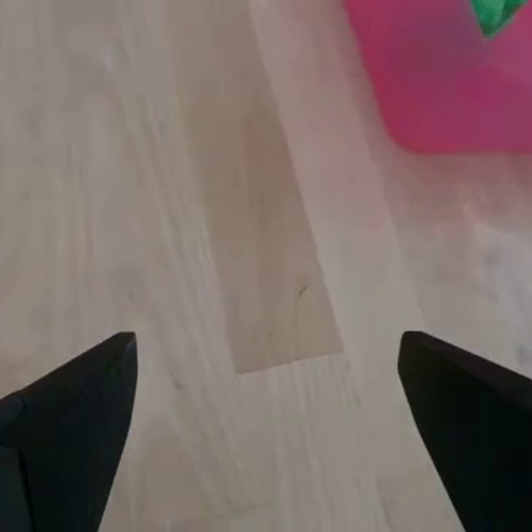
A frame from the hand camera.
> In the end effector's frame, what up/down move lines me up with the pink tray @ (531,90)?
up: 56 mm
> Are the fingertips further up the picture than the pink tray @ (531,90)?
no
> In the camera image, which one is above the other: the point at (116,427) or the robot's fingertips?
the robot's fingertips
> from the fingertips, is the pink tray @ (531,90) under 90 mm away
no
